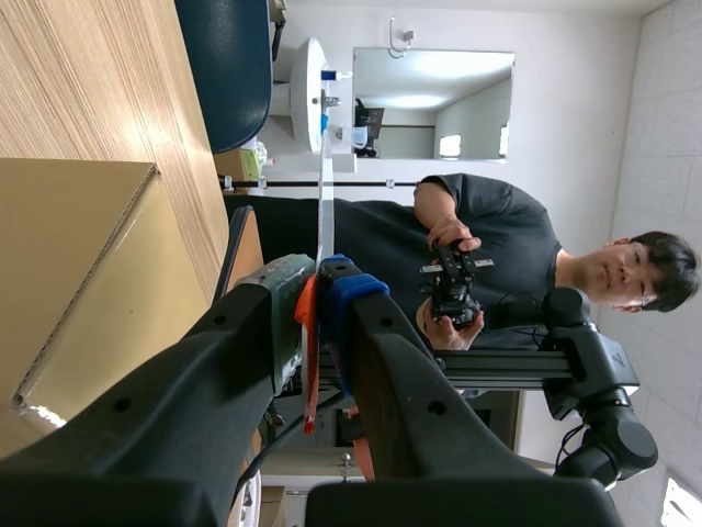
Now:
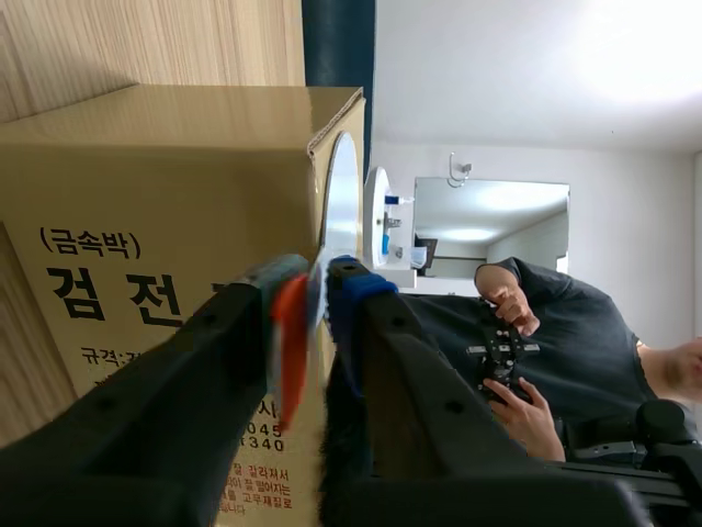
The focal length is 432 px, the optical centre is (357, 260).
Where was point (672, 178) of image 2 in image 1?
[618, 43]
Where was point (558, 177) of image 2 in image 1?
[504, 44]
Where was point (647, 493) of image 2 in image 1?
[542, 370]
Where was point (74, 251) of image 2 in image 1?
out of view
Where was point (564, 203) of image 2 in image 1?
[509, 71]
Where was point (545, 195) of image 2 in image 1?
[491, 63]
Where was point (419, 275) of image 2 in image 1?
[360, 156]
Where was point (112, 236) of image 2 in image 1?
out of view
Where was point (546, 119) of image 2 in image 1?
out of view
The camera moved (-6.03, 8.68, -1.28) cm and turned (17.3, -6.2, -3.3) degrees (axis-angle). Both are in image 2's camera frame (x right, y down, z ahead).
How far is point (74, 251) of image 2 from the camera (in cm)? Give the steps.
In image 1: out of view, so can't triangulate
Depth ≈ 13.0 cm
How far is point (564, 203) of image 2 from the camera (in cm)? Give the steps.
In image 1: (509, 71)
Lens distortion: small
With the camera's turn undone = (509, 71) rotated by (-17.3, 6.2, 3.3) degrees = (556, 217)
Disparity in y = 217 - 203 = 14 px
Pixels from centre = 217 - 260 = -43 px
Depth = (focal length × move down - pixels from centre × move ahead) / disparity = (432 × 8.68 - (-43) × (-1.28)) / 14 = (3749.76 - 55.04) / 14 = 3694.72 / 14 = 263.9 cm
